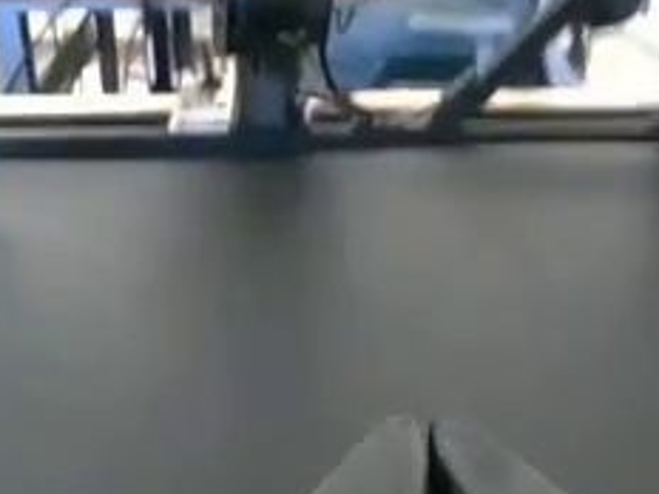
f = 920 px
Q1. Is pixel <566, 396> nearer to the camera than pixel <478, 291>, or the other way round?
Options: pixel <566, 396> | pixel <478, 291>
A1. pixel <566, 396>

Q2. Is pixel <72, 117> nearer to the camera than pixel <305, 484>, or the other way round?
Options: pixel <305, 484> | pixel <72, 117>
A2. pixel <305, 484>

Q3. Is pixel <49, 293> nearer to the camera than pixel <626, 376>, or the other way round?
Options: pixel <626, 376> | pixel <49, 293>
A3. pixel <626, 376>

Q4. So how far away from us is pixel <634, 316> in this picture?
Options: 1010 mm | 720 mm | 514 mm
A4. 514 mm

